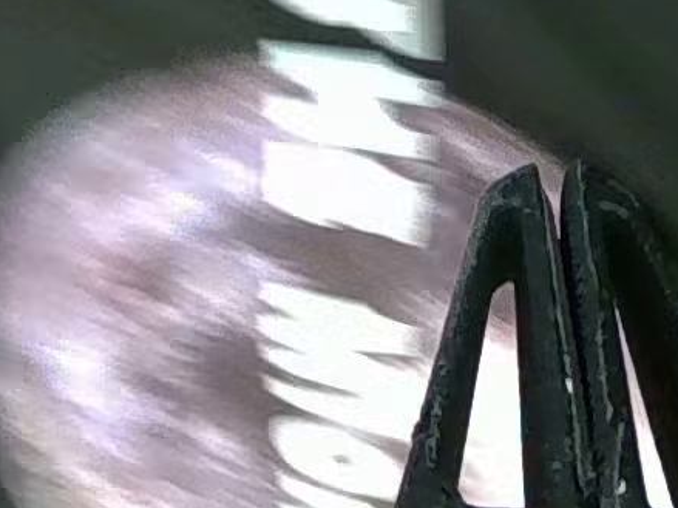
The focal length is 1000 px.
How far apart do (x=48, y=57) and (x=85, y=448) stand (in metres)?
0.06

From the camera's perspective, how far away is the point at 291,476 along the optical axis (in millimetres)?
159

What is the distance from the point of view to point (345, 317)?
145mm

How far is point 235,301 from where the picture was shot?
0.15 m

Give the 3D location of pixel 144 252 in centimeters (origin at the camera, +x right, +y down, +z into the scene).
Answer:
(-2.9, 0.0, 15.3)

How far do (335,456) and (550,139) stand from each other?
0.06 metres

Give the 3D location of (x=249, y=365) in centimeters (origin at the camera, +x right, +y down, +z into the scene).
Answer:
(-1.3, 1.7, 15.4)

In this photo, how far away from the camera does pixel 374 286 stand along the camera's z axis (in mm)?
142

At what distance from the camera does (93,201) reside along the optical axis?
0.507 ft

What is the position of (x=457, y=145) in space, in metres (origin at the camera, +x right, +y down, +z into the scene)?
(0.016, -0.014, 0.131)

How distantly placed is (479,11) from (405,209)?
0.095ft

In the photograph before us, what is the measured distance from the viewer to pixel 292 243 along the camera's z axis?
0.14 meters

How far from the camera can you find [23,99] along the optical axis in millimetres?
155

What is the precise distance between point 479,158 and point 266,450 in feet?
0.20

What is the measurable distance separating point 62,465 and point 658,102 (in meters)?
0.11

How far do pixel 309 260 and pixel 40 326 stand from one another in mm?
50

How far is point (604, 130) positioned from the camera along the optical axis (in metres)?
0.12

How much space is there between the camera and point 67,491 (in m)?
0.18
